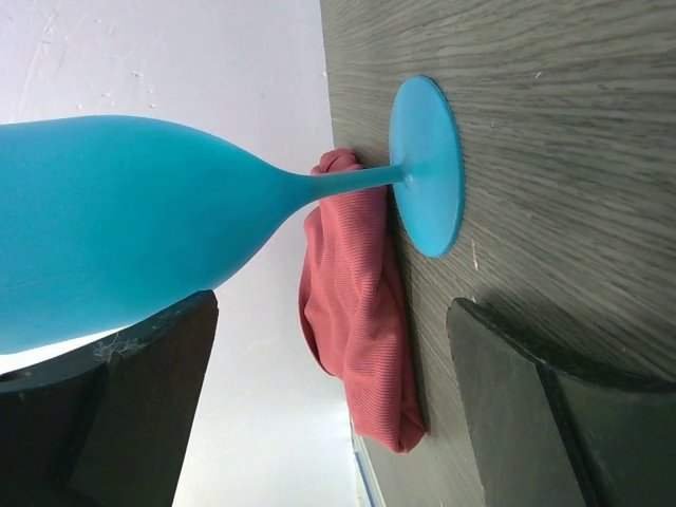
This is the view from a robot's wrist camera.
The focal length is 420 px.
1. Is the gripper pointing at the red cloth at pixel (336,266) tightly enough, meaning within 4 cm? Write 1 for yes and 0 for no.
0
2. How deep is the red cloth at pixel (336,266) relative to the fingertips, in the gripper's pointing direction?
Approx. 8.7 cm.
